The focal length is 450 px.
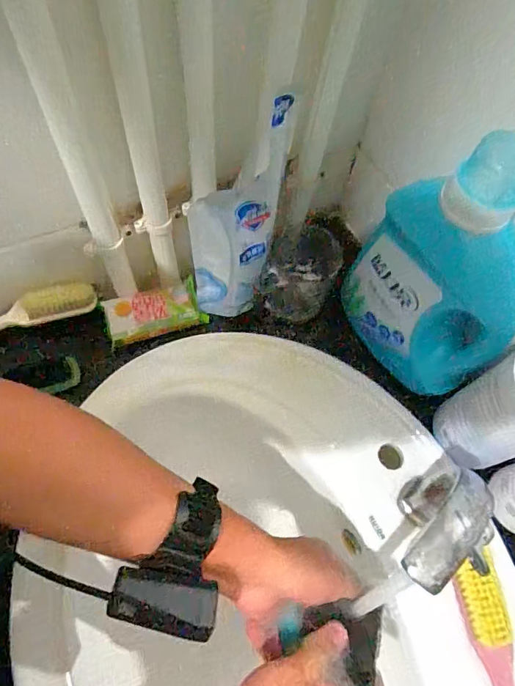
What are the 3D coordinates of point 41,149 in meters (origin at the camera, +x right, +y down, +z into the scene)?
(-0.182, -0.163, 0.384)

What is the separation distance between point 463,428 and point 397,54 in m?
0.39

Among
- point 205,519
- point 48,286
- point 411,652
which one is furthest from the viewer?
point 48,286

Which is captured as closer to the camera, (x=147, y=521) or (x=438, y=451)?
(x=147, y=521)

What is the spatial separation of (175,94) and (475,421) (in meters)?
0.40

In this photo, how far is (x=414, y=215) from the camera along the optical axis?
409 mm

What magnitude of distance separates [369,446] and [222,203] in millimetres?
300

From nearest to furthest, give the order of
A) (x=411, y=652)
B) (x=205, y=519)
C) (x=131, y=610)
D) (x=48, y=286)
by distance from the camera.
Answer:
(x=131, y=610), (x=205, y=519), (x=411, y=652), (x=48, y=286)

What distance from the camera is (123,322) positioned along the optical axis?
1.704ft

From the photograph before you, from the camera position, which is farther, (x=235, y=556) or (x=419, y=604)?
(x=419, y=604)

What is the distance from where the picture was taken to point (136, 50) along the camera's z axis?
1.029 ft

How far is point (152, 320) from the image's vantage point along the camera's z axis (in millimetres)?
525

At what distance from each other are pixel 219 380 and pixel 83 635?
10.74 inches

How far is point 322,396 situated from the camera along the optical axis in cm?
51.7

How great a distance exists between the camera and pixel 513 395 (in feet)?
1.26

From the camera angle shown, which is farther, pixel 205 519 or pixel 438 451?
pixel 438 451

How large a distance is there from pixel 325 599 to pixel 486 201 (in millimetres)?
345

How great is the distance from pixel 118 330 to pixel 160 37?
0.30 metres

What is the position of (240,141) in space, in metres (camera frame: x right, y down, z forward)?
(-0.017, -0.202, 0.454)

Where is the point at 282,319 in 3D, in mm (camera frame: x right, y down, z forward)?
(29, -27, 533)

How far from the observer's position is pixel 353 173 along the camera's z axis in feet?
1.90

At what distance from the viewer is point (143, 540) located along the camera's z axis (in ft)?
1.05

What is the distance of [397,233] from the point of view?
43.5 centimetres
